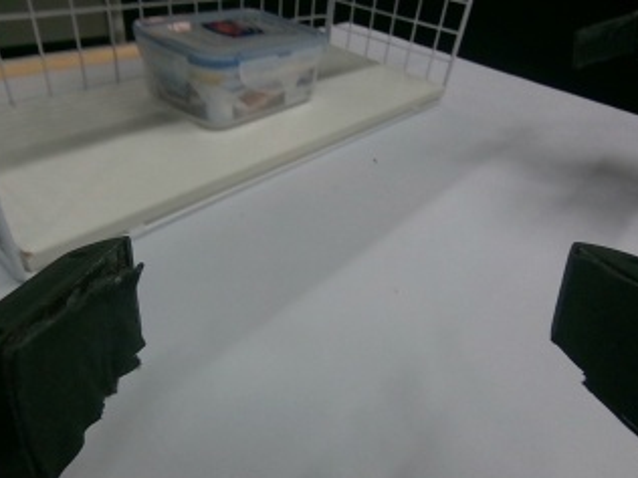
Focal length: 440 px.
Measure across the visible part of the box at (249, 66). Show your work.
Physical size ≈ 12.2 cm
Opposite edges: (147, 77), (317, 59)
Apparent size = √((317 - 147)² + (77 - 59)²) = 171 px
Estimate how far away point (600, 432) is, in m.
0.169
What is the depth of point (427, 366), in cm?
18.5
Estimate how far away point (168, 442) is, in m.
0.147
